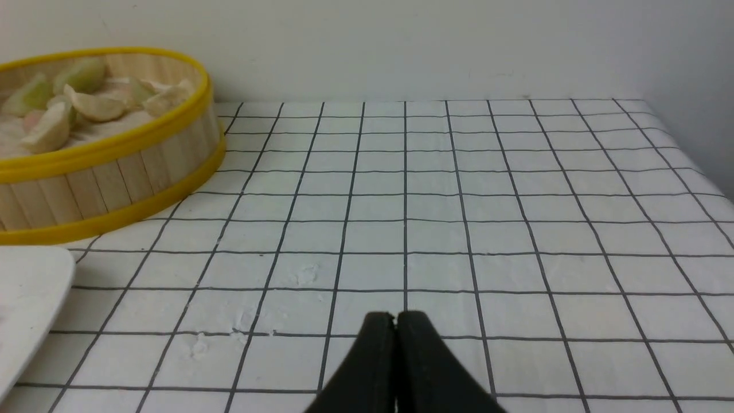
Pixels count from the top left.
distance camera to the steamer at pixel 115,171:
38.3cm
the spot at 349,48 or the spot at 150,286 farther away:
the spot at 349,48
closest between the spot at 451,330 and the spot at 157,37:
the spot at 451,330
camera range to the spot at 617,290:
33.8cm
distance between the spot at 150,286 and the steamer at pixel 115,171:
9.4cm
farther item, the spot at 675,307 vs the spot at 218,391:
the spot at 675,307
